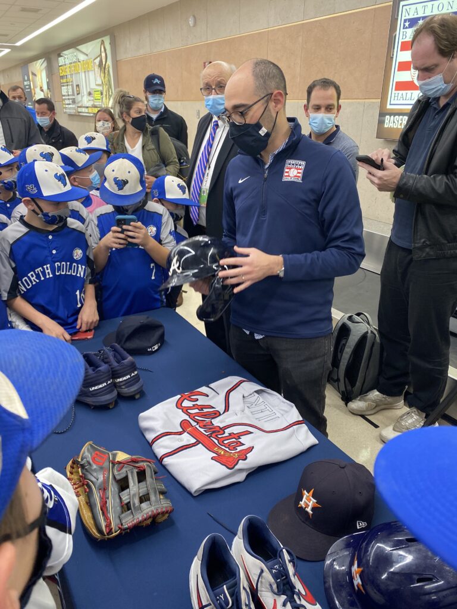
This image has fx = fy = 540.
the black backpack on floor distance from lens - 257 cm
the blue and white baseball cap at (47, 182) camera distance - 200 cm
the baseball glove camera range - 134 cm
